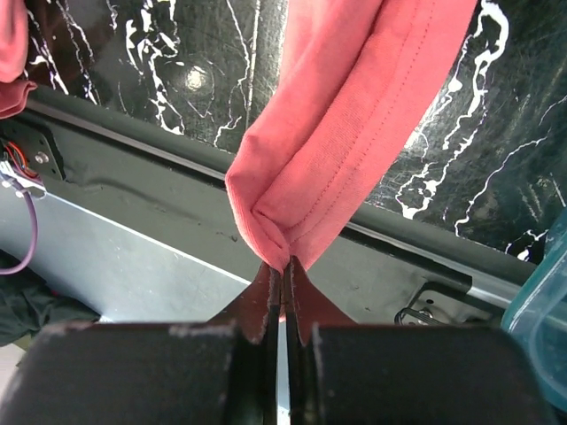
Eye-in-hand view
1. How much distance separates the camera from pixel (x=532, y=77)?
About 18.0cm.
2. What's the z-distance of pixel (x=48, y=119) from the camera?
Looks like 36.6cm.
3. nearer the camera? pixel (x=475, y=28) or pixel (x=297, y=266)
I'd say pixel (x=297, y=266).
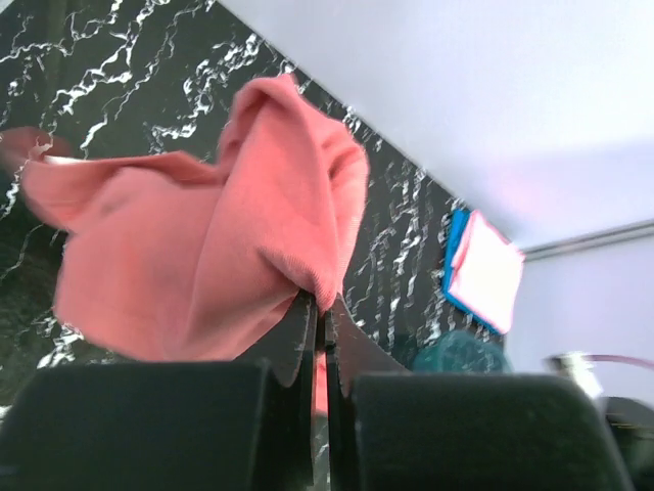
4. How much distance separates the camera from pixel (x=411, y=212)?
About 86.9cm.
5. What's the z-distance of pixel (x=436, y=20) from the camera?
Looks like 61.9cm.
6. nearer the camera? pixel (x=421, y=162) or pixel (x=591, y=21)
I'd say pixel (x=591, y=21).
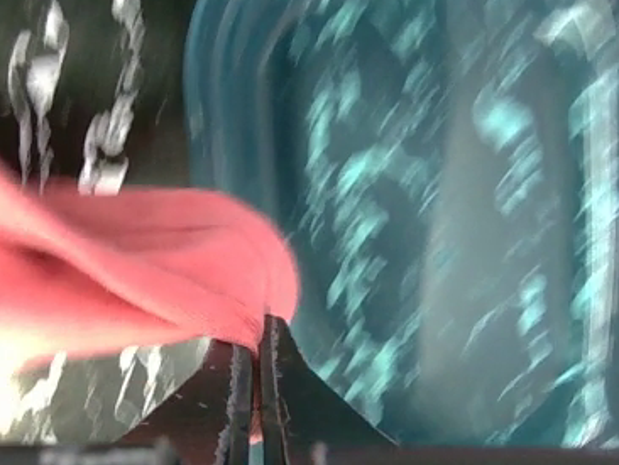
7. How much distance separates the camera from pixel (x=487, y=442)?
About 41.4cm.
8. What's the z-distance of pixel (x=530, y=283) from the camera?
Looks like 39.3cm.
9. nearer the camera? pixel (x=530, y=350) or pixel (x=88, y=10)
I'd say pixel (x=88, y=10).
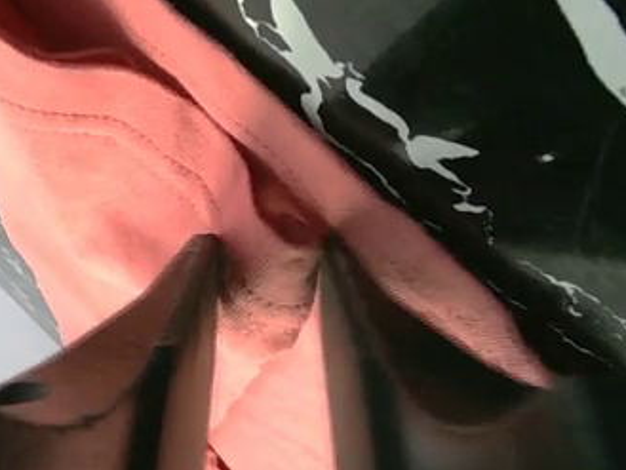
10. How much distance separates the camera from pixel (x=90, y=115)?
About 14.6cm.
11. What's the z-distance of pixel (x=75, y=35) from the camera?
Looks like 14.2cm.
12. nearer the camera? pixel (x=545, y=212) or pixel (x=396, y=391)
I'd say pixel (x=396, y=391).
